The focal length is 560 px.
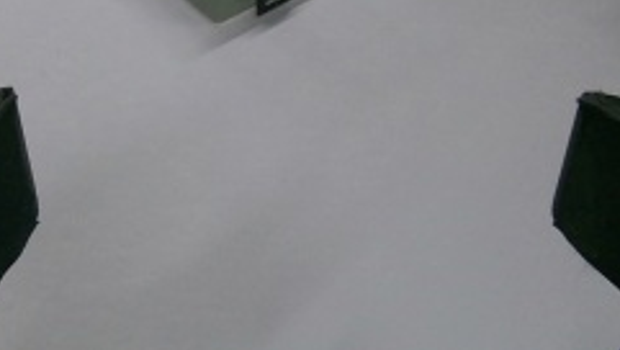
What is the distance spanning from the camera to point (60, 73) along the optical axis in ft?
0.927

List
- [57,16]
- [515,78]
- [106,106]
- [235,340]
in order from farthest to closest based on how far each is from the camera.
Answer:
[515,78] → [57,16] → [106,106] → [235,340]

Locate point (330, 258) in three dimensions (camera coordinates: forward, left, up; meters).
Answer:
(0.246, -0.008, -0.036)

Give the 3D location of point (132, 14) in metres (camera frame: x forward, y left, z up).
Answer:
(0.317, 0.104, 0.094)

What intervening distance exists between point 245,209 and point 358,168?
6.1 cm

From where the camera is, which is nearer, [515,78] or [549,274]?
[549,274]

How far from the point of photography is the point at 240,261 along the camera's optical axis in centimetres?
23.8

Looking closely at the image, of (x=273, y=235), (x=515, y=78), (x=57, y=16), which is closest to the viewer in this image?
(x=273, y=235)

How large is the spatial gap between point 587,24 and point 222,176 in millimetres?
270

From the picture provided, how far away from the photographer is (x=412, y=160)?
28.6cm

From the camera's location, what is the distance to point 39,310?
0.211m

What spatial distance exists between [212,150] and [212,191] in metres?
0.024

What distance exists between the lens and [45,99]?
271 millimetres

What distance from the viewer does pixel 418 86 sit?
0.318 m

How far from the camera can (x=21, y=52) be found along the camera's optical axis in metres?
0.287

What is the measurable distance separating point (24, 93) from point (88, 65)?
0.036 meters

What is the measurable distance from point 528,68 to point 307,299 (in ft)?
0.677

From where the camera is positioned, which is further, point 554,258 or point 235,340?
point 554,258

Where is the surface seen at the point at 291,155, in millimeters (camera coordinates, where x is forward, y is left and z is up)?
(275, 10, 10)

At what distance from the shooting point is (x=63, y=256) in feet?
0.739

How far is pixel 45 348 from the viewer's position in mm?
203

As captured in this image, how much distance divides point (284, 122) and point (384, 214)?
0.070m

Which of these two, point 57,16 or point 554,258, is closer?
point 554,258
